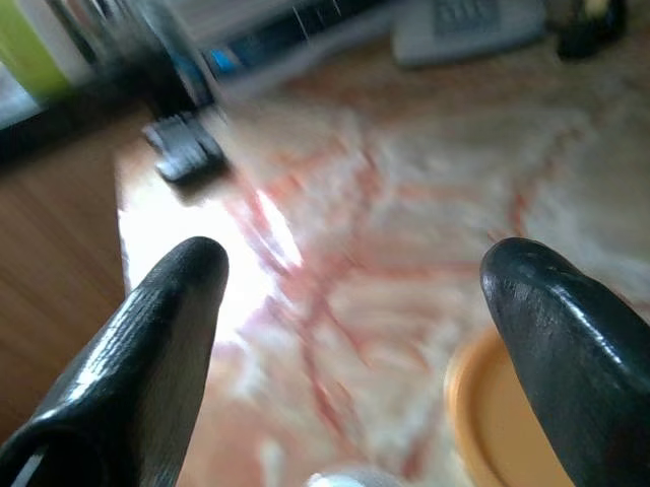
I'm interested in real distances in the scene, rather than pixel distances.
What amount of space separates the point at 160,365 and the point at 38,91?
100.0cm

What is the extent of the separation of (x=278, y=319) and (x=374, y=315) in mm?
83

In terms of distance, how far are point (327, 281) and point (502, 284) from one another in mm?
285

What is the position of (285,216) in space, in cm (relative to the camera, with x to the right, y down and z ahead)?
(-4.8, -2.3, 46.1)

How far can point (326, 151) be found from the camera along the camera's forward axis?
0.542 metres

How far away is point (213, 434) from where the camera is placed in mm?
288

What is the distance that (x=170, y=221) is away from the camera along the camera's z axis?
20.50 inches

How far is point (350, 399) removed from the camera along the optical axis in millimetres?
281

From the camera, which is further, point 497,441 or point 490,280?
point 497,441

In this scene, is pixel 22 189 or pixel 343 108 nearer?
pixel 343 108

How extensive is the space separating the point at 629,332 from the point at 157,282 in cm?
8.0

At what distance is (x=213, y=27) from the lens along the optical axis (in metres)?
0.824

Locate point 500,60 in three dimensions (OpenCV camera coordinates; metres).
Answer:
(0.257, -0.265, 0.615)

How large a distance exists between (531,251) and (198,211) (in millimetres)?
481

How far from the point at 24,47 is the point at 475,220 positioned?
0.965 metres

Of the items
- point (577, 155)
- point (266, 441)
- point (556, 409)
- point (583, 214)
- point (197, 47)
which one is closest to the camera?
point (556, 409)

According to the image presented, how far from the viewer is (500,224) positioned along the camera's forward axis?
1.198 ft

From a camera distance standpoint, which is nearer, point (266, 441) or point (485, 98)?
point (266, 441)

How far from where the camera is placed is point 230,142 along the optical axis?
646 mm

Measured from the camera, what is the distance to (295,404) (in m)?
0.290

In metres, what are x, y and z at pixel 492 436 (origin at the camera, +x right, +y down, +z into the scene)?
(0.078, 0.096, 0.194)

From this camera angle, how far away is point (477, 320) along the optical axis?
11.87 inches

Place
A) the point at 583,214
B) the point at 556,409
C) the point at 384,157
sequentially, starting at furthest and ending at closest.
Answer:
the point at 384,157, the point at 583,214, the point at 556,409
